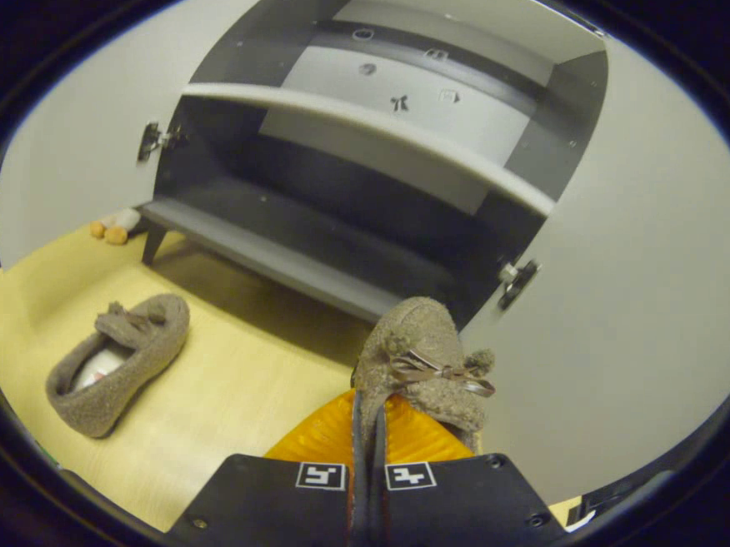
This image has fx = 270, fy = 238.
**Question:** Does pixel x=410, y=266 fall at a range of less than 1 m from the camera? Reply YES or NO.
**Answer:** YES

**Question:** What distance separates pixel x=170, y=422 from the camera? In meters, please.
**Answer:** 0.164 m

**Question:** Quick one: the small metallic bow located at x=421, y=364 or pixel x=430, y=217, which is farther out from the camera?
**Answer:** Pixel x=430, y=217

**Question:** For pixel x=452, y=131 and pixel x=562, y=277, whose distance to the camera is larger?
**Answer:** Pixel x=452, y=131

**Question:** Need depth of pixel x=252, y=168 from the camera. In meters, please.
**Answer:** 0.452 m

**Question:** distance from camera to pixel x=290, y=141? In meters, please.
**Answer:** 0.438 m

